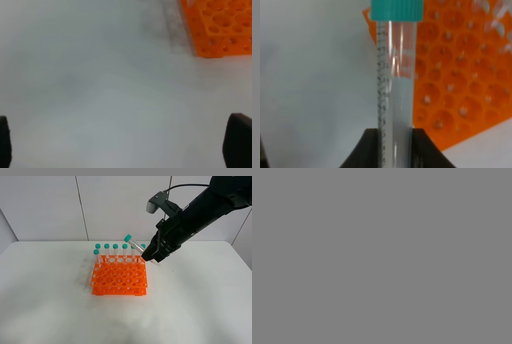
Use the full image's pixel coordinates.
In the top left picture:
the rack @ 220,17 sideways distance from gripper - right by 16.0 centimetres
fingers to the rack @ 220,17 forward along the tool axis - 31.2 centimetres
